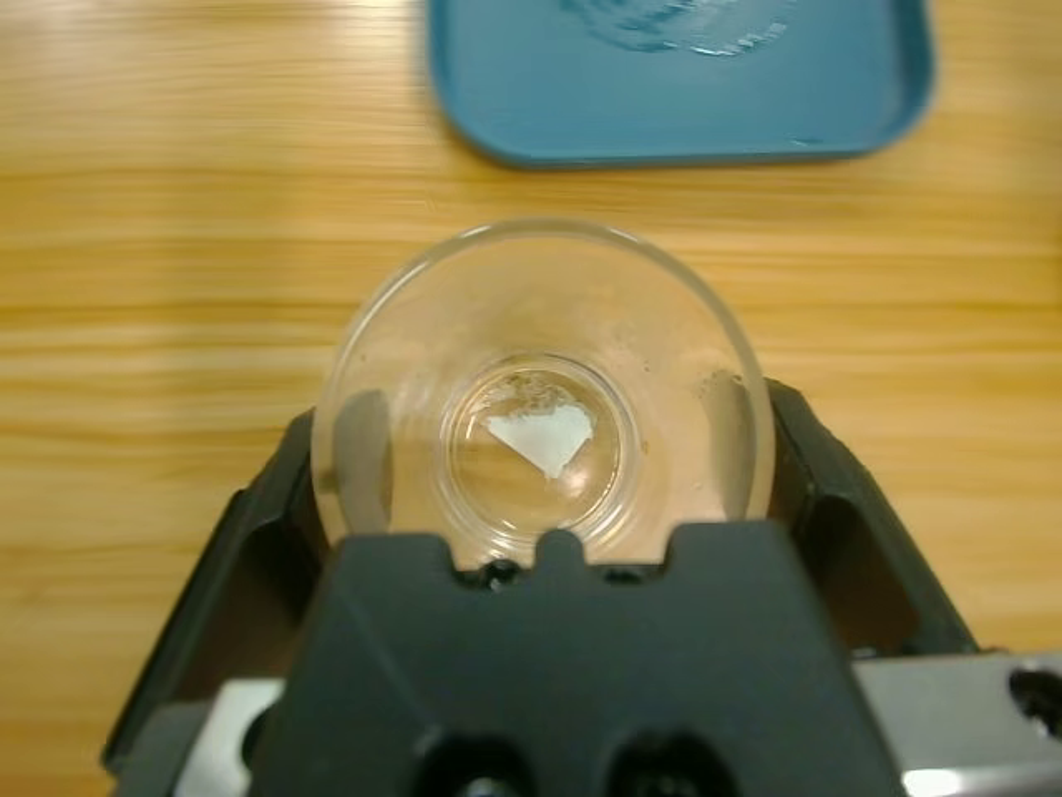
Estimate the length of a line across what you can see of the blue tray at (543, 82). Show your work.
Physical size ≈ 16.6 cm
Edge pixels: (435, 83), (931, 83)
Size in pixels = 931 - 435 = 496 px
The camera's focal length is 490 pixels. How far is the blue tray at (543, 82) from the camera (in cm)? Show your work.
Depth = focal length × physical size / size in pixels = 490 × 16.6 / 496 = 16.4 cm
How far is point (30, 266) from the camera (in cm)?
15.1
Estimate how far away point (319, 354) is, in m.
0.155
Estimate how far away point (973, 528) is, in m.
0.168
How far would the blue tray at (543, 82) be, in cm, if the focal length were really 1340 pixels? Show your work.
Depth = focal length × physical size / size in pixels = 1340 × 16.6 / 496 = 44.8 cm
